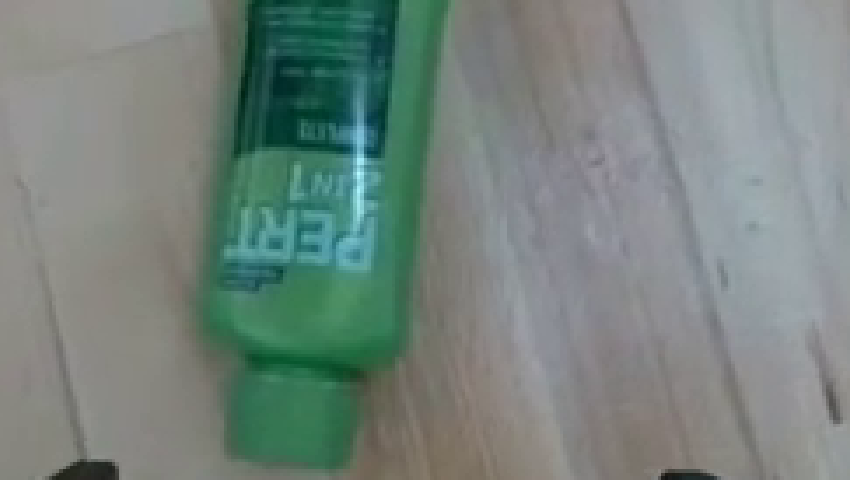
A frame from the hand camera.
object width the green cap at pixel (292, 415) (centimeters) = 2
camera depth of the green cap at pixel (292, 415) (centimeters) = 19
